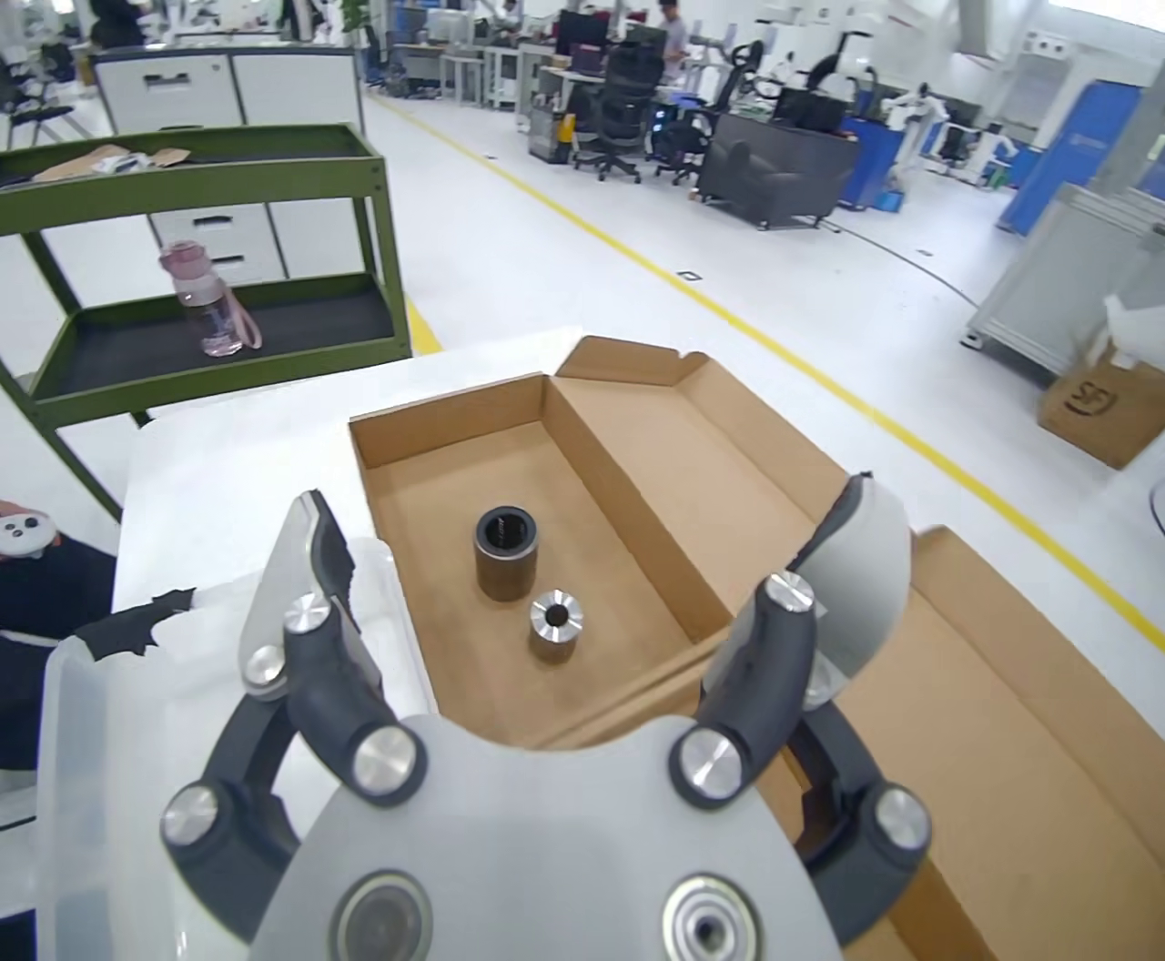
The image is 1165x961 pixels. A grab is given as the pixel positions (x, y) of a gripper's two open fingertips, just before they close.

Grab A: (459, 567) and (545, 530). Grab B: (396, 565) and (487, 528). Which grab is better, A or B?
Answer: A

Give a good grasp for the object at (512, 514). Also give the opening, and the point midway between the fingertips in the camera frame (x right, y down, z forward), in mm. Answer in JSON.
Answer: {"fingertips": [[465, 557], [548, 549]], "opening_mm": 68, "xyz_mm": [-50, 75, 357]}

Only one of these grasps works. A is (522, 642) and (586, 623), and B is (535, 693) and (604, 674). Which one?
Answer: A

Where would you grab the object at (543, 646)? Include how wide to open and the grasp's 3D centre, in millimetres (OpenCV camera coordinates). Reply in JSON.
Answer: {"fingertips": [[517, 626], [592, 634]], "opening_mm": 58, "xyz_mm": [-11, 131, 336]}

